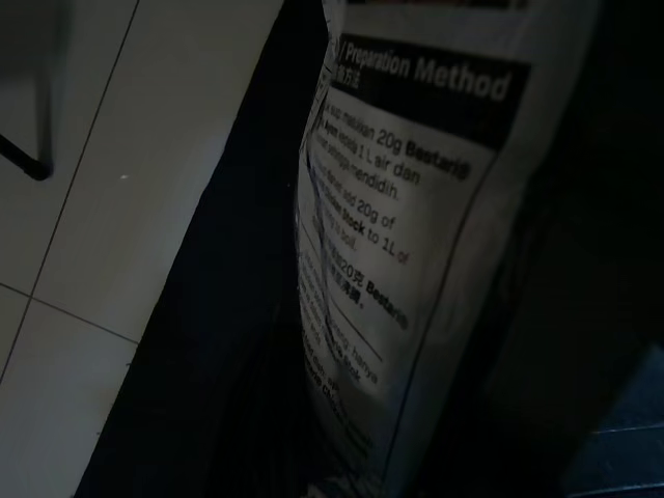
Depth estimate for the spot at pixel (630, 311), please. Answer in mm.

50 millimetres.

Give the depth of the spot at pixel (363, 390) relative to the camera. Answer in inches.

2.6 inches.

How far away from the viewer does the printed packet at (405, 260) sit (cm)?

6.1 centimetres.

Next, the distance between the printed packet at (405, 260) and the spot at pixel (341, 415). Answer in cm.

3.0 centimetres.

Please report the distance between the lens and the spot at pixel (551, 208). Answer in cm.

4.9 centimetres.

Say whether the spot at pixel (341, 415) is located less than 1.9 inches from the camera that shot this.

No.

